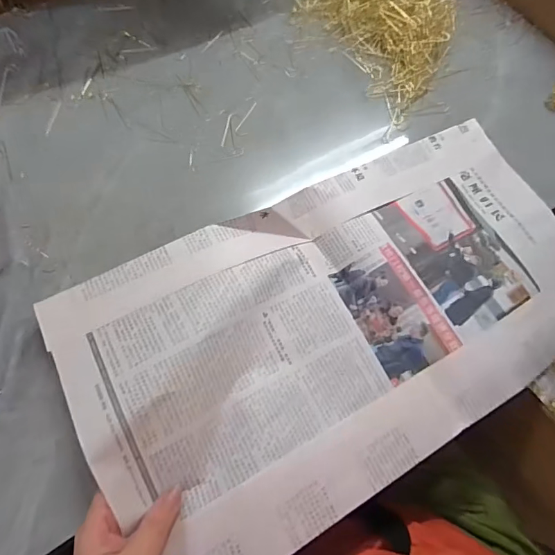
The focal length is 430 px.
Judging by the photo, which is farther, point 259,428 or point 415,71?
point 415,71

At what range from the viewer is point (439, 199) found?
0.482m

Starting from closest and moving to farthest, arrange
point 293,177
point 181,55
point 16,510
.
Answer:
point 16,510 < point 293,177 < point 181,55

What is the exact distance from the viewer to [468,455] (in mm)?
628

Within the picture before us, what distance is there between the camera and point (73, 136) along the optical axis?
1.619 ft

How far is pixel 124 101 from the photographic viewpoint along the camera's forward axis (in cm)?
51.3

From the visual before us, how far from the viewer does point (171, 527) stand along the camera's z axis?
1.130ft

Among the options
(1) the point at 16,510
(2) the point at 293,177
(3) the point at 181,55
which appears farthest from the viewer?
(3) the point at 181,55

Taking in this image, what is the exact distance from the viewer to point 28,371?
395 mm

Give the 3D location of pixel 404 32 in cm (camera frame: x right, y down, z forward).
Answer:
(17.5, -33.8, 55.9)

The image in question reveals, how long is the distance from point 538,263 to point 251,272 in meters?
0.320

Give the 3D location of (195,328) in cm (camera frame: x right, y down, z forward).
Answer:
(-7.1, 4.3, 38.2)

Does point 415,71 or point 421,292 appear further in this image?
point 415,71

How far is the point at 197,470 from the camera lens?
1.189 ft

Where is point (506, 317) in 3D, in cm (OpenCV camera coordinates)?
(23.2, 3.9, 43.6)

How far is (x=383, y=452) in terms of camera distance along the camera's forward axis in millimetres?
376

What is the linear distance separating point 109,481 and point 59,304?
15.4cm

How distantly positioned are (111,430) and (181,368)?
6.7 cm

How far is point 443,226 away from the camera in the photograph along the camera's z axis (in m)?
0.468

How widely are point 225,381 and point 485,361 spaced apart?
0.807 feet

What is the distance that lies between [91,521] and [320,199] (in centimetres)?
34.1

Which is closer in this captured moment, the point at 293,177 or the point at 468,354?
the point at 468,354

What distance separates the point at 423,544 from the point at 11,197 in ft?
1.749
